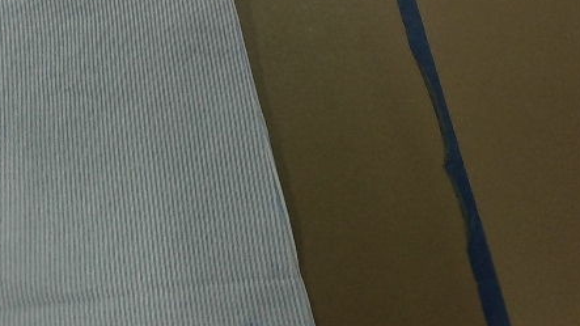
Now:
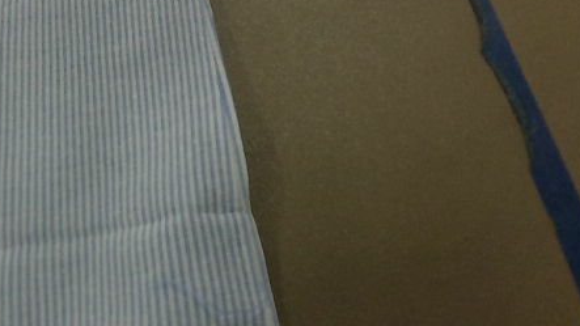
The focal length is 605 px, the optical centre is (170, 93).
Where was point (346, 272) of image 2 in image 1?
[352, 312]
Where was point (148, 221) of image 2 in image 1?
[236, 281]
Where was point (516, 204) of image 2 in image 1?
[456, 272]
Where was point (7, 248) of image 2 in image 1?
[145, 293]
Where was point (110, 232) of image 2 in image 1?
[209, 284]
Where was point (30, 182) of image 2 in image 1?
[155, 249]
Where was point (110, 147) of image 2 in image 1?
[204, 226]
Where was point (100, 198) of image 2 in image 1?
[200, 261]
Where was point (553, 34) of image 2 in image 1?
[491, 154]
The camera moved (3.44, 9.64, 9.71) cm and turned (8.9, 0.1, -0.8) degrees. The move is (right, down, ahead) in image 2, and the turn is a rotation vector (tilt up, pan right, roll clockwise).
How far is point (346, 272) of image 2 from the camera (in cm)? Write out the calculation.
Same point in image 1: (352, 312)
Lens distortion: small
Corrected for the turn = (352, 312) rotated by (-8.9, -0.1, 0.8) degrees = (360, 428)
Parallax in y = 428 - 272 = 156 px
Pixels from centre = 428 - 93 = 335 px
Depth = (focal length * move down - pixels from centre * move ahead) / parallax = (605 * 9.64 - 335 * 9.71) / 156 = (5832.2 - 3252.85) / 156 = 2579.35 / 156 = 16.5 cm
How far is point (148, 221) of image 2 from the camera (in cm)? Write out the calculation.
Same point in image 1: (236, 281)
Lens distortion: small
Corrected for the turn = (236, 281) rotated by (-8.9, -0.1, 0.8) degrees = (236, 391)
Parallax in y = 391 - 221 = 170 px
Pixels from centre = 391 - 93 = 298 px
Depth = (focal length * move down - pixels from centre * move ahead) / parallax = (605 * 9.64 - 298 * 9.71) / 170 = (5832.2 - 2893.58) / 170 = 2938.62 / 170 = 17.3 cm
